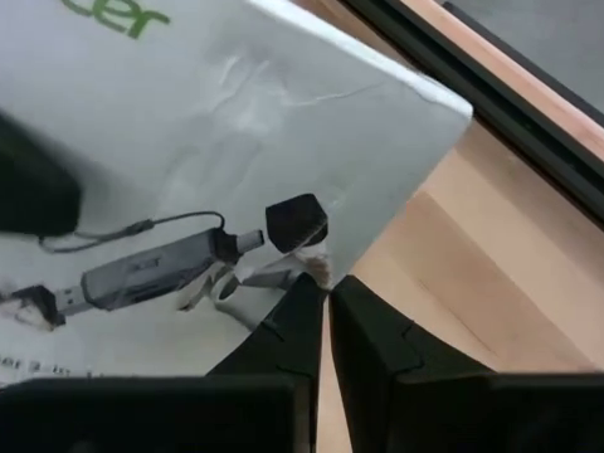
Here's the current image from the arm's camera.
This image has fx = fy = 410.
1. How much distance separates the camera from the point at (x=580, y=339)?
8.5 inches
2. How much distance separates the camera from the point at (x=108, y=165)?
3.1 inches
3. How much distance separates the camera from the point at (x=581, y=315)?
8.6 inches
